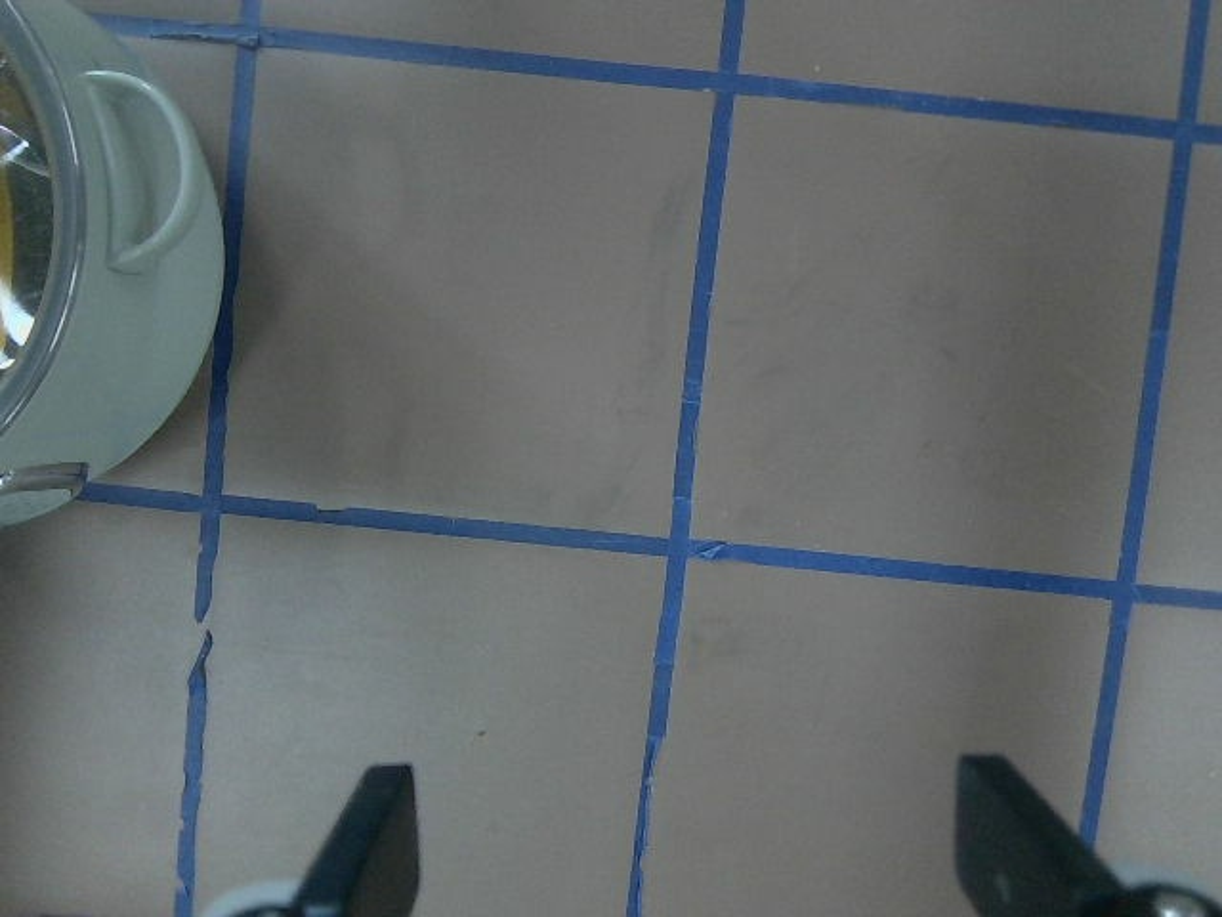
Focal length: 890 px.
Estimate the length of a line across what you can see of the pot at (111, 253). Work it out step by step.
Physical size ≈ 18.4 cm
Edge pixels: (111, 37), (111, 467)
Size in pixels = 467 - 37 = 430 px
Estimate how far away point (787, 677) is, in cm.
46.9
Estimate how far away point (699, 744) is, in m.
0.472
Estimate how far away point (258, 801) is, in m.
0.474
